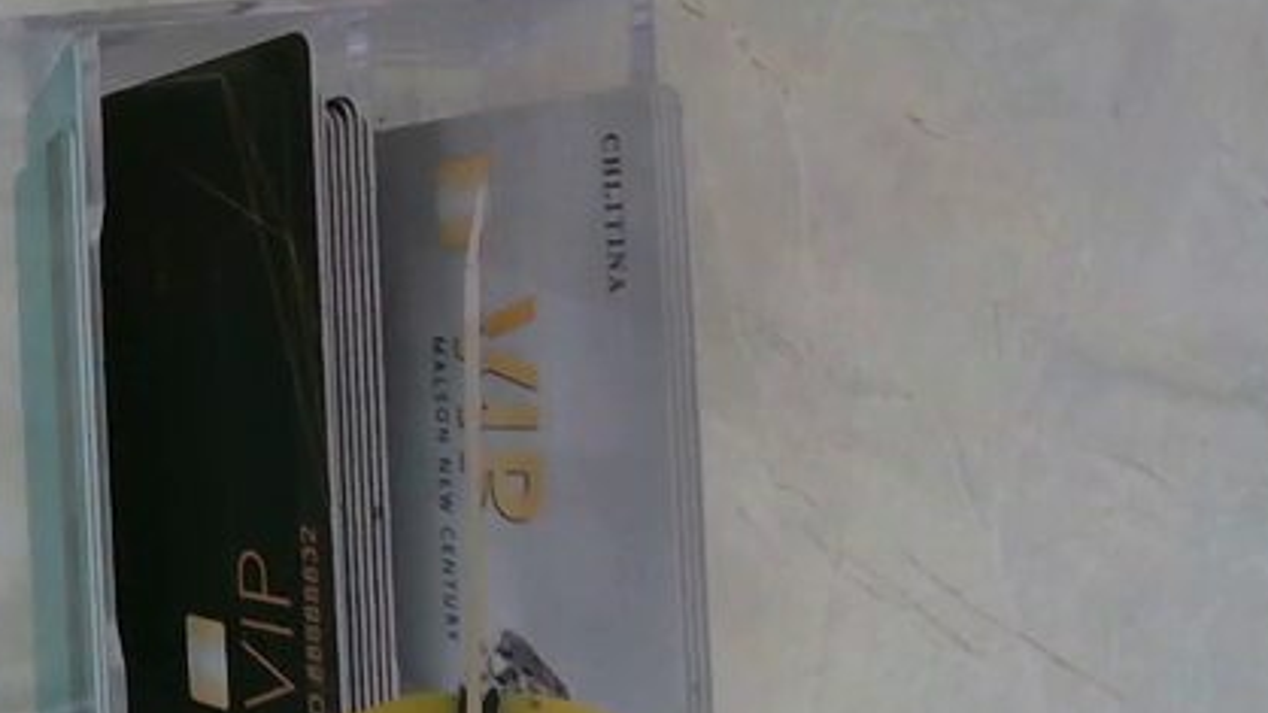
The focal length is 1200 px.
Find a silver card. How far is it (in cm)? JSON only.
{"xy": [586, 480], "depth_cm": 13.7}
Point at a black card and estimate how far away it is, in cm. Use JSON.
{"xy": [207, 253], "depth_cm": 14.4}
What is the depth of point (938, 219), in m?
0.207
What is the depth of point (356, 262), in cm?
13.4
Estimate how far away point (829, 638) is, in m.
0.204
